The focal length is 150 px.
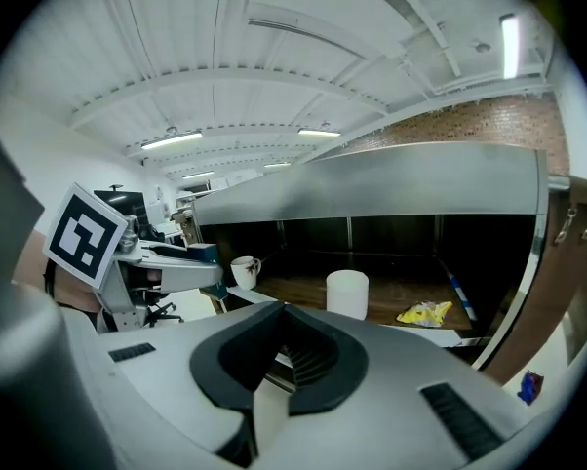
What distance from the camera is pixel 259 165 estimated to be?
16.451 feet

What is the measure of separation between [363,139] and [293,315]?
4.442 meters

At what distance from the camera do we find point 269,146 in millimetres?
4244

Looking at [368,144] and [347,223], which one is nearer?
[347,223]

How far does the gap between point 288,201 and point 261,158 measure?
531.9cm

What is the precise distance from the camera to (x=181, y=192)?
435.7 cm

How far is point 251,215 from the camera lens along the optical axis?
271mm

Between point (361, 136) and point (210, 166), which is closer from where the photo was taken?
point (361, 136)

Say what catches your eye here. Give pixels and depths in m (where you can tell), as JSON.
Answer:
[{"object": "yellow packet", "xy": [425, 313]}, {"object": "white cup", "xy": [347, 293], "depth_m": 0.246}]

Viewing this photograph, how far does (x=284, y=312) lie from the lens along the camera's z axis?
0.322 feet

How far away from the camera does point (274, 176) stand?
217 millimetres

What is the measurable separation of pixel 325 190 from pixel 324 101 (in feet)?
10.976

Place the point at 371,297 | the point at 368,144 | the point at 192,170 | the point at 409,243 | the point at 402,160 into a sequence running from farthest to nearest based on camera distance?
the point at 192,170
the point at 368,144
the point at 409,243
the point at 371,297
the point at 402,160

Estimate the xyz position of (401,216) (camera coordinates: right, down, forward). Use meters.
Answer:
(0.415, -0.068, 0.495)

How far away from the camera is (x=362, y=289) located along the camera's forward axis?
0.246 m

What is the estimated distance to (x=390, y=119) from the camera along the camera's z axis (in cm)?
248.2

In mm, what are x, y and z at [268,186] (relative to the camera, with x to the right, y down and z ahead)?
(-40, -78, 229)

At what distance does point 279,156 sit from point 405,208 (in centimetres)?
547.0
